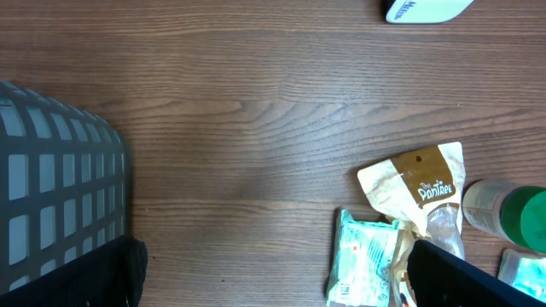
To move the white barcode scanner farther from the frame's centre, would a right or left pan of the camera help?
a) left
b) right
a

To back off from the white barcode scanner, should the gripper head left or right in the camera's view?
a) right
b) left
b

